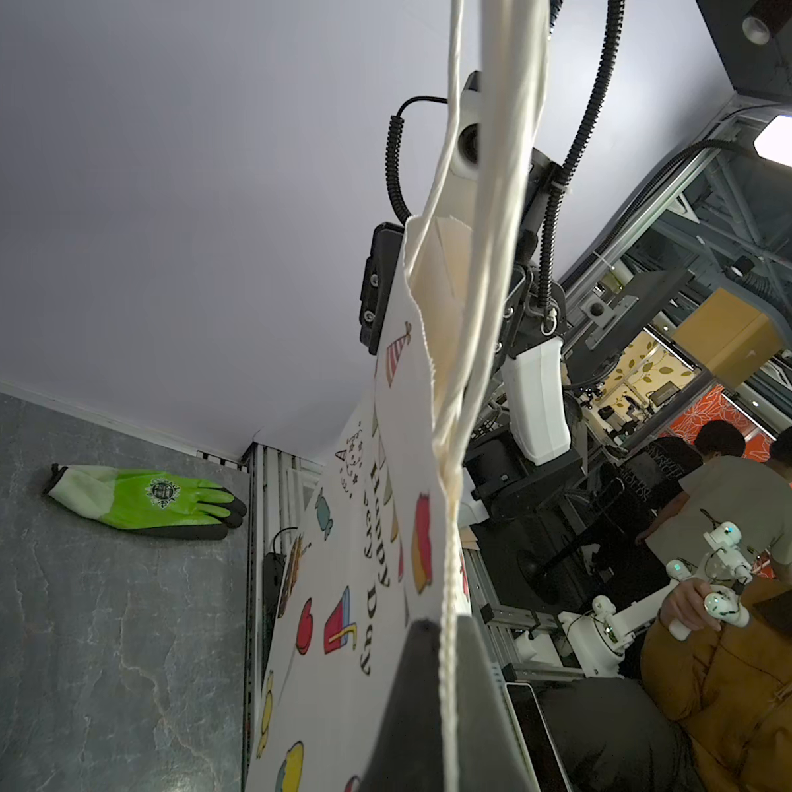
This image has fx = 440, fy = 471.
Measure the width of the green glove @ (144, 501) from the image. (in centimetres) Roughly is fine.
It measures about 8 centimetres.
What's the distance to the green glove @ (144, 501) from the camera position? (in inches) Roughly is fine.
It's 23 inches away.
